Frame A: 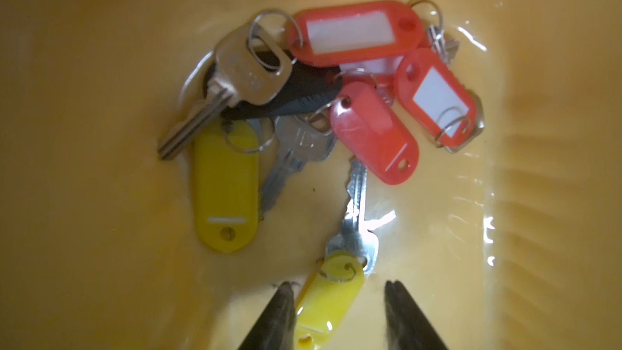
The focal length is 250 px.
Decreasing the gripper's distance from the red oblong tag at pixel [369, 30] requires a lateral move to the right.
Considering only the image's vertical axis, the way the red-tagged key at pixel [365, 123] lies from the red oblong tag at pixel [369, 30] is down.
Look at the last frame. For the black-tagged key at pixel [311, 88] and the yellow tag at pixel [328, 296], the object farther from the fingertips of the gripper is the black-tagged key.
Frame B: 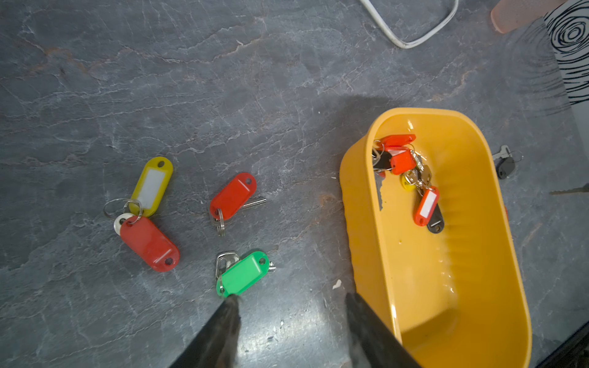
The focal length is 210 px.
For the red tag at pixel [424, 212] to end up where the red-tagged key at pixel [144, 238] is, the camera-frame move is 275 millimeters left, 7 millimeters down and 93 millimeters back.
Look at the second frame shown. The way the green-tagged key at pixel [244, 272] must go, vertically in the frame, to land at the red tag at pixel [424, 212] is up.
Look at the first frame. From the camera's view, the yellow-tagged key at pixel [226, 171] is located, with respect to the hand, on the left.
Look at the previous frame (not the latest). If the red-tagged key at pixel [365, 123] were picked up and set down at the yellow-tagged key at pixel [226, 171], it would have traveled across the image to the left.
